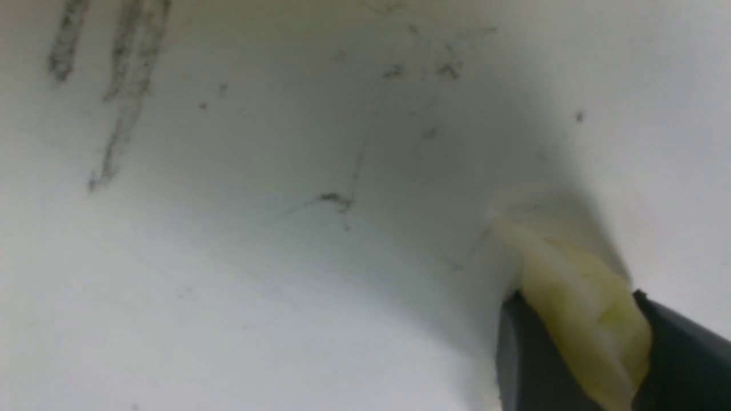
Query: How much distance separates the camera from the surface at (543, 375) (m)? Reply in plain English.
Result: The z-distance from the camera to the surface at (543, 375) is 0.085 meters.
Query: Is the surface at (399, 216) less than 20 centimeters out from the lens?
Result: Yep
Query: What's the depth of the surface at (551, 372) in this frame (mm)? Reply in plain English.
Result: Measured from the camera, the surface at (551, 372) is 87 millimeters away.
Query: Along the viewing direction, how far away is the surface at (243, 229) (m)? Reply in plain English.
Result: In camera coordinates, the surface at (243, 229) has a depth of 0.116 meters.
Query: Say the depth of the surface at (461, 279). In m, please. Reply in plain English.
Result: The depth of the surface at (461, 279) is 0.120 meters.
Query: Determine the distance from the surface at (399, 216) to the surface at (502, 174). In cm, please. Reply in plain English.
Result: The distance separating the surface at (399, 216) and the surface at (502, 174) is roughly 2.5 centimeters.
